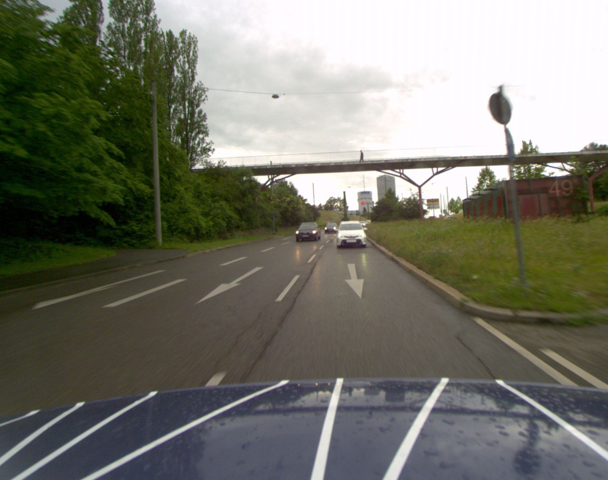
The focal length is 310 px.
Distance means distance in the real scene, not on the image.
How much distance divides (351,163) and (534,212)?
2165cm

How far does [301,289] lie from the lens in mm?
7934

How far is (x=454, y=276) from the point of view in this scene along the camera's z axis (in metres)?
7.17

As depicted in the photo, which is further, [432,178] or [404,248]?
[432,178]

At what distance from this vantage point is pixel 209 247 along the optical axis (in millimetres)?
21180

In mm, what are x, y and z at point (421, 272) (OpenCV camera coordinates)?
(3302, 895, 8315)

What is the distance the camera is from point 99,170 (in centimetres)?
1247

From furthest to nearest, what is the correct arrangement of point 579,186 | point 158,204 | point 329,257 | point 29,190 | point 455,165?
1. point 455,165
2. point 158,204
3. point 579,186
4. point 329,257
5. point 29,190

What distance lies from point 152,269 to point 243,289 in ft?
22.3

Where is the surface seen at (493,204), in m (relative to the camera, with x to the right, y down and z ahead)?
(12.47, -2.33, 18.92)

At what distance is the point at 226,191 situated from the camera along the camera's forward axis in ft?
99.0

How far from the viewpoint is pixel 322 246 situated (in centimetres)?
2108

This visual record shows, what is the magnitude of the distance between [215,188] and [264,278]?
70.5ft

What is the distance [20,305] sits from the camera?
8.08 metres

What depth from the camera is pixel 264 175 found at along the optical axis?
40.8 m

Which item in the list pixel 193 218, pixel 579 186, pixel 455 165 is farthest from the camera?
pixel 455 165

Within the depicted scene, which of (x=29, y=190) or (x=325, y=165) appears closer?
(x=29, y=190)

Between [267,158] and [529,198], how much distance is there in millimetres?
27770

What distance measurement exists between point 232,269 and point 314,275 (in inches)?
144

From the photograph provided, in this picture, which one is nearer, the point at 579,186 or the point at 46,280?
the point at 46,280

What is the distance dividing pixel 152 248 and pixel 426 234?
17.4 m

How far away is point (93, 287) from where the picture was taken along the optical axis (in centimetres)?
1007

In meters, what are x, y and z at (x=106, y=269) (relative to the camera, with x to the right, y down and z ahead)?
(-7.34, 1.07, 12.87)
